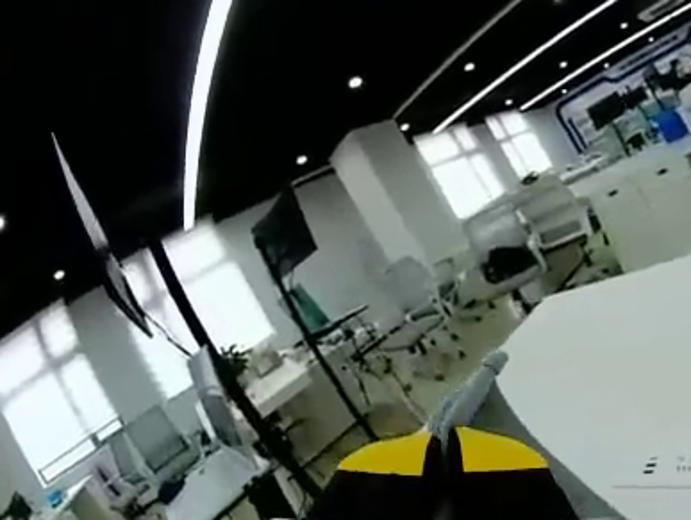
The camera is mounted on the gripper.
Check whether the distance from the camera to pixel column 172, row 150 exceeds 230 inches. no
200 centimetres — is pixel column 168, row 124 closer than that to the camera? no
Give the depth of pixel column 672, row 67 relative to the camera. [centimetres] That's 337.7 centimetres.
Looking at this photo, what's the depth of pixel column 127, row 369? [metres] Looks like 4.000 metres.
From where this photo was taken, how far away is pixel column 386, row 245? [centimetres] It's 477.1 centimetres away.
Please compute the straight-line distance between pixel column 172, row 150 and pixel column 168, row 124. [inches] My estimate is 16.8 inches.
